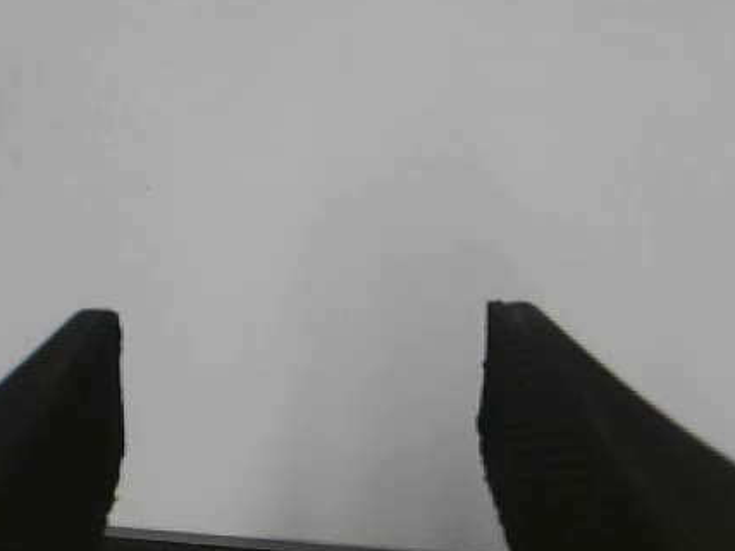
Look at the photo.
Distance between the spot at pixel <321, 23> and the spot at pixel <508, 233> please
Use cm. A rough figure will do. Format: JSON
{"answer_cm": 17}
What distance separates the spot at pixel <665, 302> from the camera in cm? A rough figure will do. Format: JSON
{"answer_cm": 40}
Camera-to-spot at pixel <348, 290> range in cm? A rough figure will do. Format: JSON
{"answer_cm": 39}
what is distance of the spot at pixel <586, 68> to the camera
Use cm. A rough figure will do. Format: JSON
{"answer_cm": 48}
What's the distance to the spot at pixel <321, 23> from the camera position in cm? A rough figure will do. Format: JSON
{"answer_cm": 48}
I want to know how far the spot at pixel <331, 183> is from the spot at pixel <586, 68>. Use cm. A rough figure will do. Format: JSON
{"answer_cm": 17}
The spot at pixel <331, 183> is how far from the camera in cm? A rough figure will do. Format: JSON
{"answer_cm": 42}
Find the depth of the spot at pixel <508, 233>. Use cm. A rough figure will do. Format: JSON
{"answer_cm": 42}
